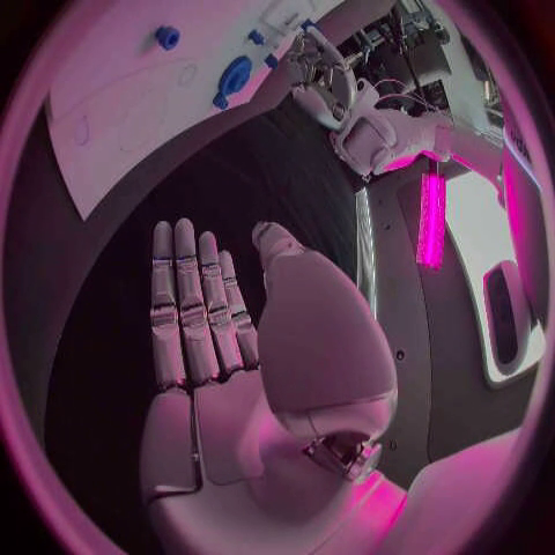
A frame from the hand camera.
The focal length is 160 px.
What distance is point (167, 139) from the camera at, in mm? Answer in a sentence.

The distance between the lens and point (167, 139) is 152mm.

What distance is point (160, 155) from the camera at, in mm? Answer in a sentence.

The distance between the lens and point (160, 155) is 181mm.

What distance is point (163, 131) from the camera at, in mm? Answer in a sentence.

The distance between the lens and point (163, 131) is 134mm.

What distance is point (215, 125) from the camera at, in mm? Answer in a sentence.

The distance between the lens and point (215, 125) is 277mm.

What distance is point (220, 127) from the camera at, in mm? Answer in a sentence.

The distance between the lens and point (220, 127) is 304mm.

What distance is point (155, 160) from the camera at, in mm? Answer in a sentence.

The distance between the lens and point (155, 160) is 178mm.

